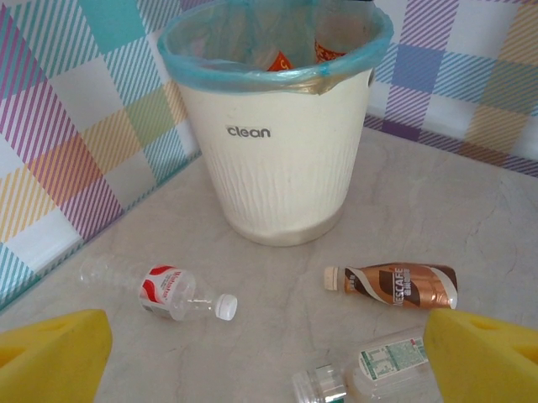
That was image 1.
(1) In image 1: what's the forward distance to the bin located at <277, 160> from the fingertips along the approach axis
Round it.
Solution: ~30 cm
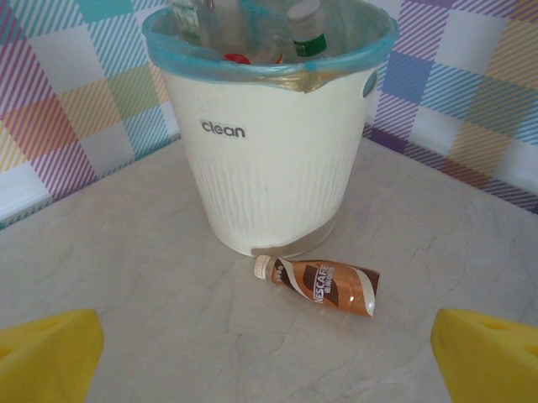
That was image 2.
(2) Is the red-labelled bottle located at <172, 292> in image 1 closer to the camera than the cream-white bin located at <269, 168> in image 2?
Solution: no
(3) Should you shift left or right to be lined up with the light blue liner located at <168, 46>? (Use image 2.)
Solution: left
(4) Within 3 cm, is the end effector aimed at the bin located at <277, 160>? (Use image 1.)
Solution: no
